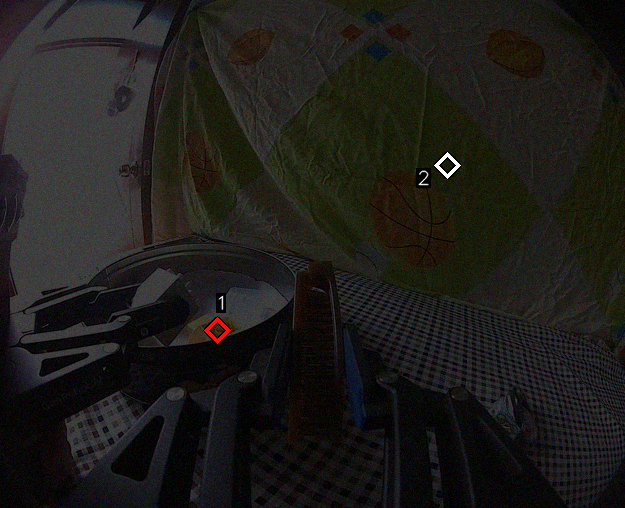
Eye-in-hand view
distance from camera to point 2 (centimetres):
31
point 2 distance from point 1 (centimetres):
38
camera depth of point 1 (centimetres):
20
